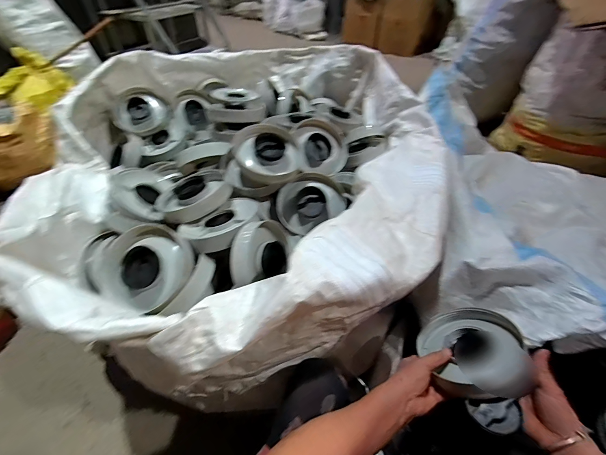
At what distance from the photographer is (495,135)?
2.007m

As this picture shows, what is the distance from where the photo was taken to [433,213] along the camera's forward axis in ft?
2.006

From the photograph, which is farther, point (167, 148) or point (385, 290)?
point (167, 148)

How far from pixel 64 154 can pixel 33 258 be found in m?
0.347

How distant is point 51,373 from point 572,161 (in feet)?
7.772

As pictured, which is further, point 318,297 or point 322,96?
point 322,96

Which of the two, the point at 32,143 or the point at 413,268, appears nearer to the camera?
the point at 413,268

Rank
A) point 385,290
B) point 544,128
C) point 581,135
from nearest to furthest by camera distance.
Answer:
point 385,290 → point 581,135 → point 544,128

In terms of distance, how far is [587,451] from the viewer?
1.231ft

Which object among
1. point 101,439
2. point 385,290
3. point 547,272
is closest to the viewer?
point 385,290

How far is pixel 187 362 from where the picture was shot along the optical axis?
0.389 meters

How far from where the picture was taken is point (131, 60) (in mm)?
1016

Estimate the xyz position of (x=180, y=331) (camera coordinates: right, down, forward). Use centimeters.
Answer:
(-16.0, 13.6, 38.4)

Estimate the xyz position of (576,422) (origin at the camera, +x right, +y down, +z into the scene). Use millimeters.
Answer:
(367, 262, 394)

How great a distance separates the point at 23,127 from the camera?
128.9cm

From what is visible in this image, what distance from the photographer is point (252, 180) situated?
0.678 metres

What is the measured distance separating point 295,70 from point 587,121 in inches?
52.22

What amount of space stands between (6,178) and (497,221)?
1975 mm

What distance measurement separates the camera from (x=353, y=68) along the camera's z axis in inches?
49.69

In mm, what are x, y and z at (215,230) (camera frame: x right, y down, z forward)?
(-171, 6, 575)

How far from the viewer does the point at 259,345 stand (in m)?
0.483

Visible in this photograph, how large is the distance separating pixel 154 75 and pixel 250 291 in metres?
1.034

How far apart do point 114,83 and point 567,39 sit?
80.28 inches
